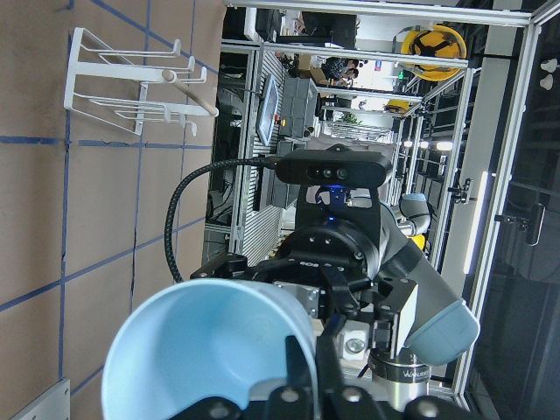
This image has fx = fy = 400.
Between the surface at [88, 86] and the surface at [258, 395], the lens is nearest to the surface at [258, 395].
The direct distance between the surface at [66, 147] and the surface at [445, 287] works out to 60.8 cm.
The distance between the camera and the surface at [244, 223] comes out to 192.4 cm.
Between the surface at [445, 287] and the surface at [177, 157], the more distant from the lens is the surface at [177, 157].
The 3D distance between the surface at [177, 157] and the surface at [244, 223] comes to 85.7 cm.
The surface at [66, 147] lies at roughly 66.4 cm from the camera.
The surface at [64, 112] has a depth from the camera of 64.8 cm.
